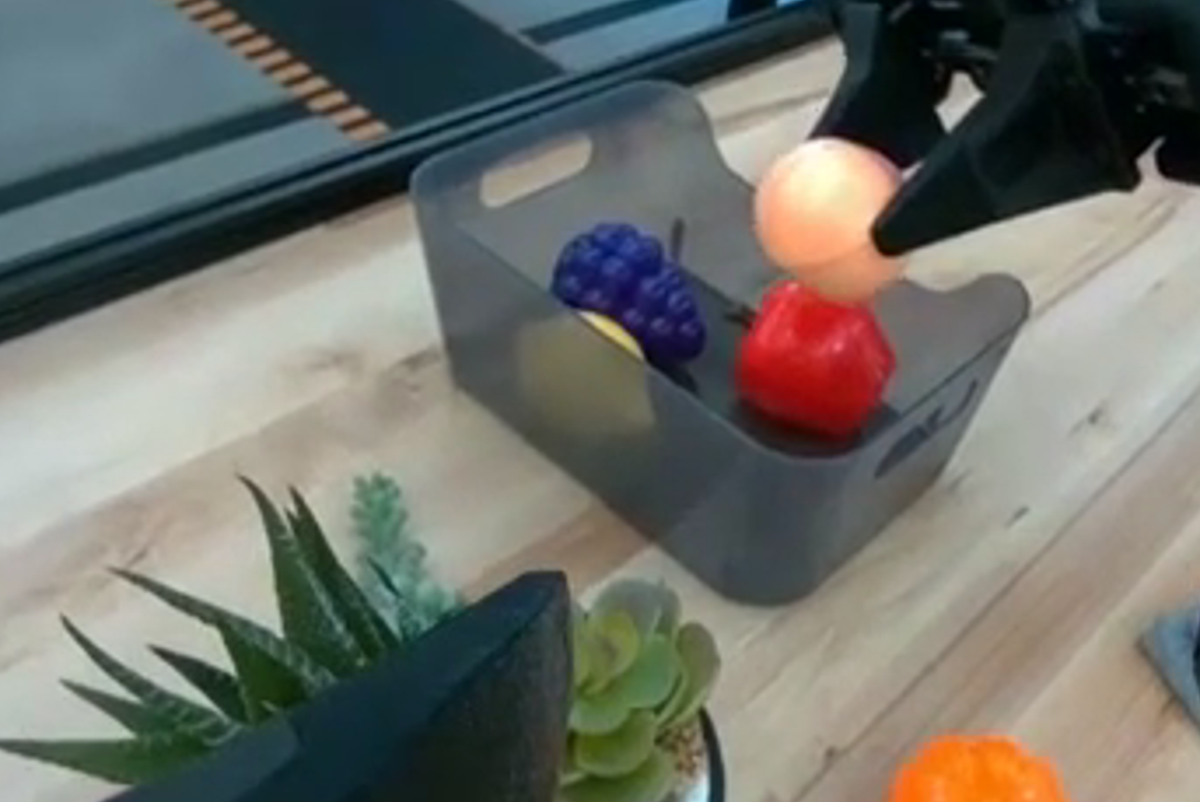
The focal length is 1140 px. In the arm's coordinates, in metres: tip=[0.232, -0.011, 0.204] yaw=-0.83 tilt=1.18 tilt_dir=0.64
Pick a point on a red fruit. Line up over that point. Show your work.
Red fruit: at (816, 358)
Spot straight below the gripper: below the image
Gap right in the image ≈ 0.044 m
Gap up in the image ≈ 0.251 m
Image right, in the arm's axes = (cos(yaw), sin(yaw)) = (cos(-0.83), sin(-0.83)) = (0.675, -0.738)
Image up, in the arm's axes = (-sin(yaw), cos(yaw)) = (0.738, 0.675)
Move = gap right * image right + gap up * image up = 0.044 * (0.675, -0.738) + 0.251 * (0.738, 0.675) = (0.215, 0.137) m
Goal = tip + move = (0.232, -0.011) + (0.215, 0.137) = (0.447, 0.126) m
Length of the move = sqrt(0.215^2 + 0.137^2) = 0.255 m
Lined up already (within 0.02 m)? 0.255 >= 0.02, so no
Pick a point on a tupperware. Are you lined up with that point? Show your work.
Tupperware: at (690, 334)
Spot straight below the gripper: below the image
Gap right in the image ≈ 0.000 m
Gap up in the image ≈ 0.280 m
Image right, in the arm's axes = (cos(yaw), sin(yaw)) = (cos(-0.83), sin(-0.83)) = (0.675, -0.738)
Image up, in the arm's axes = (-sin(yaw), cos(yaw)) = (0.738, 0.675)
Move = gap right * image right + gap up * image up = 0.000 * (0.675, -0.738) + 0.280 * (0.738, 0.675) = (0.207, 0.189) m
Goal = tip + move = (0.232, -0.011) + (0.207, 0.189) = (0.439, 0.178) m
Length of the move = sqrt(0.207^2 + 0.189^2) = 0.280 m
Lined up (within 0.02 m)? 0.280 >= 0.02, so no
